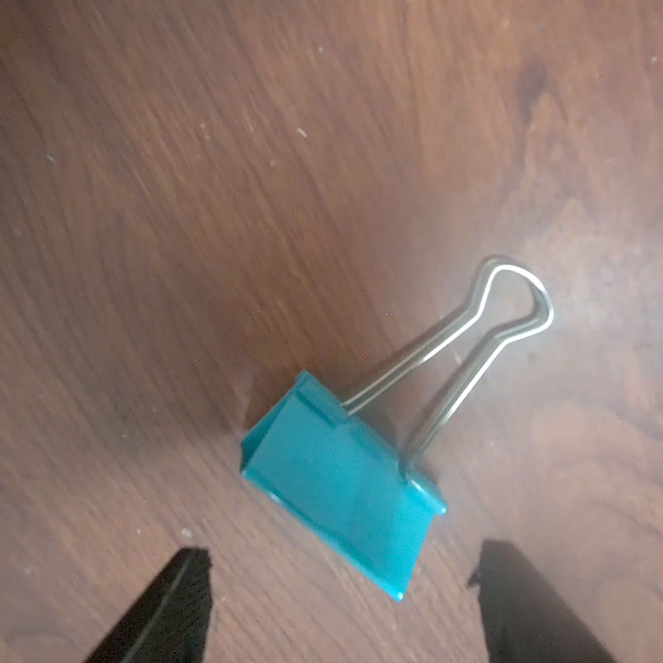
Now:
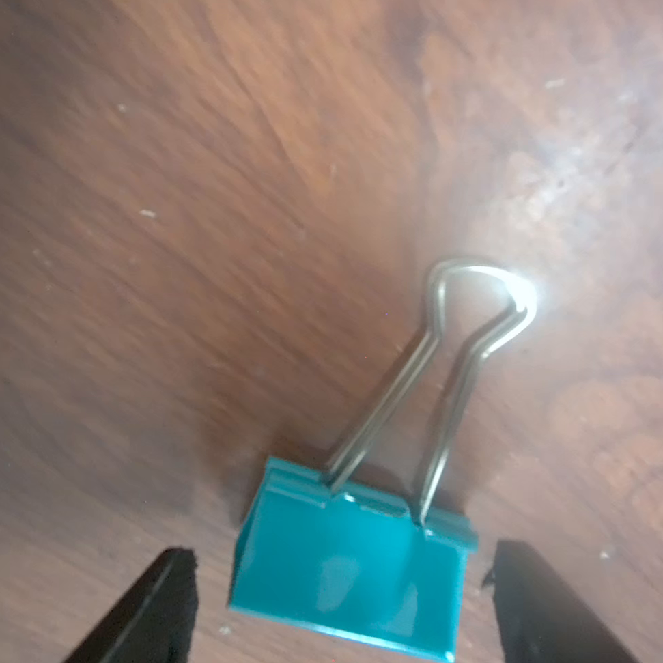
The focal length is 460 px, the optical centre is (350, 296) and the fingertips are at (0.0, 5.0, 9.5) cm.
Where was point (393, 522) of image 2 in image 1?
[384, 463]
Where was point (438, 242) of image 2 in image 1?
[498, 243]
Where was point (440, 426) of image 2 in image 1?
[446, 396]
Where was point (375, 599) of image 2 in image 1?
[353, 521]
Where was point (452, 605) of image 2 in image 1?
[412, 551]
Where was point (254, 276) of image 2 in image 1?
[357, 213]
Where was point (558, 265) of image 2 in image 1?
[576, 296]
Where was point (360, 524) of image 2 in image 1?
[358, 454]
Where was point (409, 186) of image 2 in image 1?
[494, 192]
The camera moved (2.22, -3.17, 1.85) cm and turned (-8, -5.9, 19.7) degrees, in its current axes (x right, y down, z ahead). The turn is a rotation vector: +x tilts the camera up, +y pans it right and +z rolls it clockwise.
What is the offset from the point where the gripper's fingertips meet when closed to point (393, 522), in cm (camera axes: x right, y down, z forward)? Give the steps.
In image 1: (384, 463)
Lens distortion: small
Without the rotation = (384, 463) rotated by (8, 5.9, -19.7) degrees = (472, 368)
Disparity in y = 368 − 522 = -154 px
Pixels from centre = 368 − 296 = 72 px
Depth = (focal length × move down − pixels from centre × move ahead) ÷ disparity = (460 × (-3.17) − 72 × 1.85) ÷ (-154) = (-1458.2 − 133.2) ÷ (-154) = -1591.4 ÷ (-154) = 10.3 cm
Right of the camera ≈ 1.0 cm
Down from the camera ≈ 4.7 cm
From the fingertips = (right, down, depth) − fingertips = (1.0, 4.7, 10.3) − (0.0, 5.0, 9.5) = (1.0, -0.3, 0.8) cm
Between the fingers? maybe
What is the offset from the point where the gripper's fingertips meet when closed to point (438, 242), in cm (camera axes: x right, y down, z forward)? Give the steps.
In image 1: (498, 243)
Lens distortion: small
Without the rotation = (498, 243) rotated by (8, 5.9, -19.7) degrees = (517, 115)
Disparity in y = 115 − 242 = -127 px
Pixels from centre = 115 − 296 = -181 px
Depth = (focal length × move down − pixels from centre × move ahead) ÷ disparity = (460 × (-3.17) − (-181) × 1.85) ÷ (-127) = (-1458.2 − (-334.85)) ÷ (-127) = -1123.35 ÷ (-127) = 8.8 cm
Right of the camera = (x − centre x) × depth ÷ focal length = (438 − 350) × 8.8 ÷ 460 = 1.7 cm
Down from the camera = (y − centre y) × depth ÷ focal length = (242 − 296) × 8.8 ÷ 460 = -1.0 cm
From the fingertips = (right, down, depth) − fingertips = (1.7, -1.0, 8.8) − (0.0, 5.0, 9.5) = (1.7, -6.0, -0.7) cm
Between the fingers? no
